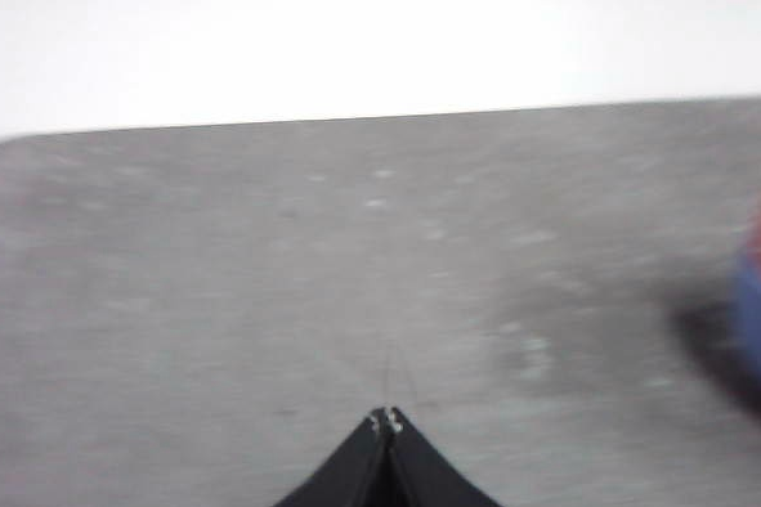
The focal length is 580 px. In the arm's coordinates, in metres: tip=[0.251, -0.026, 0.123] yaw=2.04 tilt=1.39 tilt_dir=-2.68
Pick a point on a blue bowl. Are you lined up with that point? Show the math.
Blue bowl: pixel (760, 295)
Where the gripper would land if lowered vertically: below the image
Offset right in the image ≈ 0.172 m
Offset up in the image ≈ 0.135 m
Image right, in the arm's axes = (cos(yaw), sin(yaw)) = (cos(2.04), sin(2.04)) = (-0.452, 0.892)
Image up, in the arm's axes = (-sin(yaw), cos(yaw)) = (-0.892, -0.452)
Move = offset right × image right + offset up × image up = 0.172 × (-0.452, 0.892) + 0.135 × (-0.892, -0.452) = (-0.198, 0.092) m
New position = tip + move = (0.251, -0.026) + (-0.198, 0.092) = (0.053, 0.066) m
Length of the move = √((-0.198)² + 0.092²) = 0.218 m
Lined up (within 0.02 m)? 0.218 ≥ 0.02, so no
